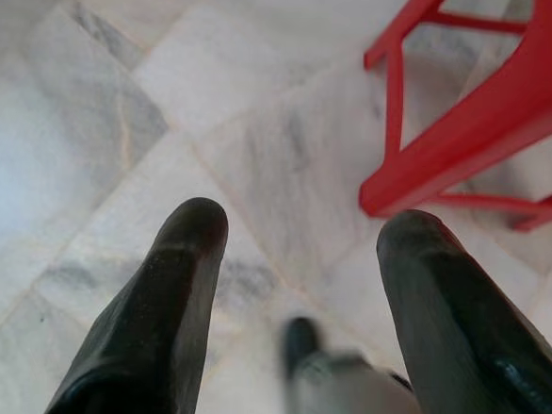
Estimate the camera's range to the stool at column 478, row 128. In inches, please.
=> 15.7in or so.
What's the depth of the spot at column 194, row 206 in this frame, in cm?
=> 10.1cm.
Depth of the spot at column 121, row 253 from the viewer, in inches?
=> Approximately 25.3in.
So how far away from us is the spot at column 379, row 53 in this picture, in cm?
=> 70.2cm or so.
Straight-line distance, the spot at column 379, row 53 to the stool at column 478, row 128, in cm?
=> The distance is about 36.3cm.
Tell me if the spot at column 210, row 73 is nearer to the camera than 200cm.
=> Yes
